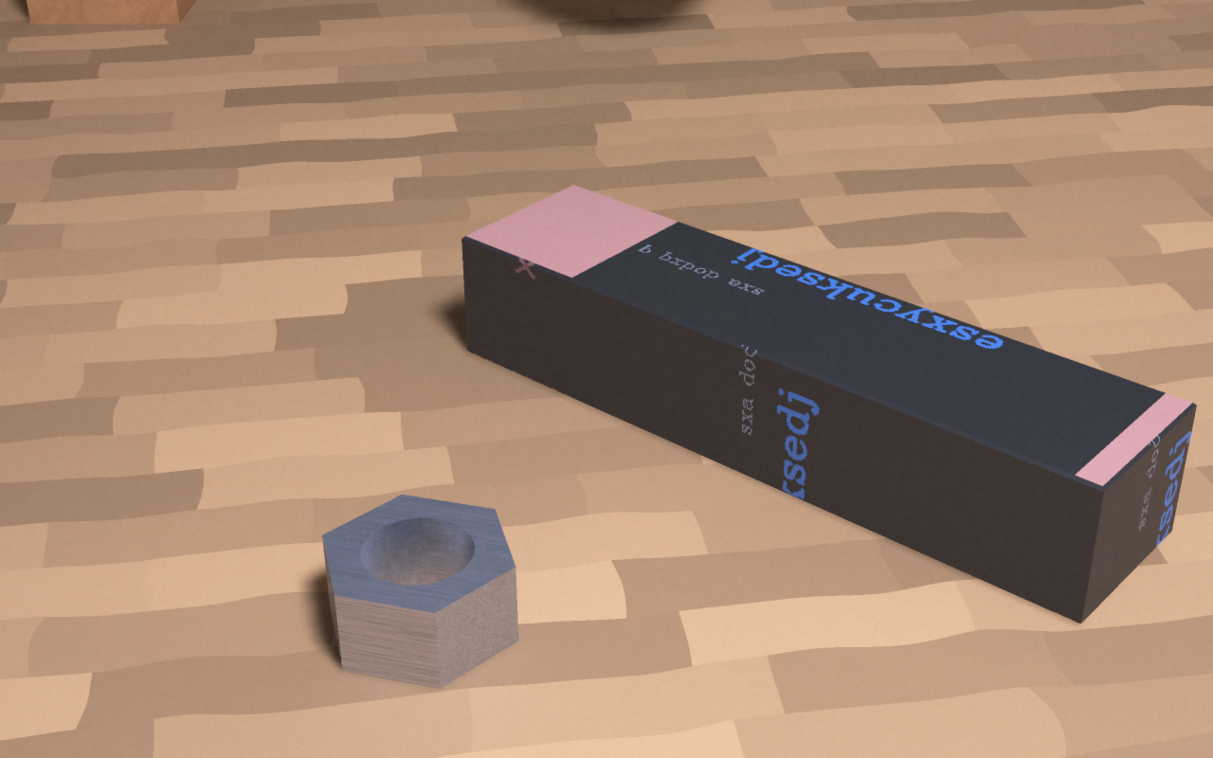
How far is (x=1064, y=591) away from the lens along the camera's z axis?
377 millimetres

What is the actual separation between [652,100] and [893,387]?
0.281m

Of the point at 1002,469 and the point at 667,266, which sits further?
the point at 667,266

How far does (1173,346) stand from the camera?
486 millimetres

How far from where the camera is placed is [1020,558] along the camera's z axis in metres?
0.382

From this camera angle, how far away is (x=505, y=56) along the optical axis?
0.694m

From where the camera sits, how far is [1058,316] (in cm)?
50.1

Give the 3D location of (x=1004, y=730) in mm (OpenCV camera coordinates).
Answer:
(81, 72, 349)

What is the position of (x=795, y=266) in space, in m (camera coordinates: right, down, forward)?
(0.049, -0.029, 0.449)

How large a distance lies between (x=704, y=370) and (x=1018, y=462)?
86 millimetres

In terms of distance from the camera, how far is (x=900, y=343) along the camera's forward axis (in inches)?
16.28

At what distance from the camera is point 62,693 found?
0.361 m

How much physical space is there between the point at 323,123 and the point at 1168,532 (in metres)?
0.353

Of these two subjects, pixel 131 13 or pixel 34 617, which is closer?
pixel 34 617

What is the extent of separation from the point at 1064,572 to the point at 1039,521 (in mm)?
13

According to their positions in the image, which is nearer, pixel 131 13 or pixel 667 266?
pixel 667 266

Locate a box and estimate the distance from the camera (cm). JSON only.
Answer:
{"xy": [837, 394], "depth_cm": 39.9}

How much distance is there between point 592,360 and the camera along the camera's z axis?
451 millimetres
